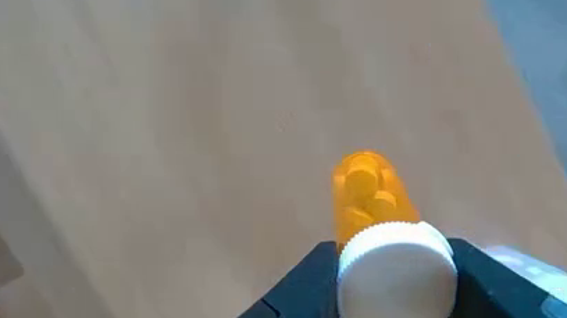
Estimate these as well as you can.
The spot at pixel <163, 21> lies at roughly 18.4 cm from the camera.
Taking depth into account, the spot at pixel <250, 286> and the spot at pixel <82, 100> are 9.7 cm apart.
Looking at the spot at pixel <82, 100> and the spot at pixel <71, 302>, what sits nearer the lens is the spot at pixel <82, 100>.
The direct distance between the spot at pixel <127, 109> and the spot at pixel <196, 34> works out to 3.9 cm.
The depth of the spot at pixel <125, 79> is 18.5 cm.
